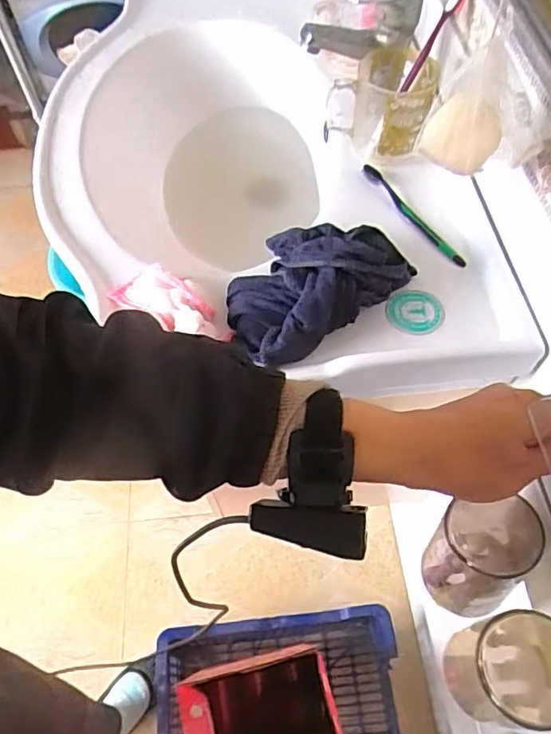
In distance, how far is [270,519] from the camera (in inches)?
13.01

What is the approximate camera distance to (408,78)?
0.630 meters

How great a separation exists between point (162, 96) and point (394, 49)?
429 mm

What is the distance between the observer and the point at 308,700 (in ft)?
3.085

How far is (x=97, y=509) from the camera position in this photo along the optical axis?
1262 millimetres

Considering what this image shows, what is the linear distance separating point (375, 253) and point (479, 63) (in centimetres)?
16.3

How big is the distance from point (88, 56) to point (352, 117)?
42.0 centimetres

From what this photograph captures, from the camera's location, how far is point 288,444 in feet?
0.967

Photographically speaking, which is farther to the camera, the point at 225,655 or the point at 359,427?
the point at 225,655

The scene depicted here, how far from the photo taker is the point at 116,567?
1223mm

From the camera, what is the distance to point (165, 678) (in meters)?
0.989

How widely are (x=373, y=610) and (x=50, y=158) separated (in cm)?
90.5

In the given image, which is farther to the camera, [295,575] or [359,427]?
[295,575]

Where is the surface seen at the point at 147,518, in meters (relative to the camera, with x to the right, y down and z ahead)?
(-0.299, 0.356, 1.294)

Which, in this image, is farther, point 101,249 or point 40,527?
point 40,527

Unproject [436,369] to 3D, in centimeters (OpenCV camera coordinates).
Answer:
(14.4, 0.2, 49.6)

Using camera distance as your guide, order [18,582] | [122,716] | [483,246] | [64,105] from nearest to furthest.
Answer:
[483,246] → [64,105] → [122,716] → [18,582]

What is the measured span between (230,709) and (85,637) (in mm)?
388

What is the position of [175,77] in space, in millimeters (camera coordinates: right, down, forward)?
(-160, -461, 890)

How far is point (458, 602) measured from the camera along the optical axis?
0.428m

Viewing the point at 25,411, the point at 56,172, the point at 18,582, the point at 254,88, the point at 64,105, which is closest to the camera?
the point at 25,411

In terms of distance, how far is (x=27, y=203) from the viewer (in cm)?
198.2

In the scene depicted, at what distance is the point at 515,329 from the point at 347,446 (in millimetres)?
284
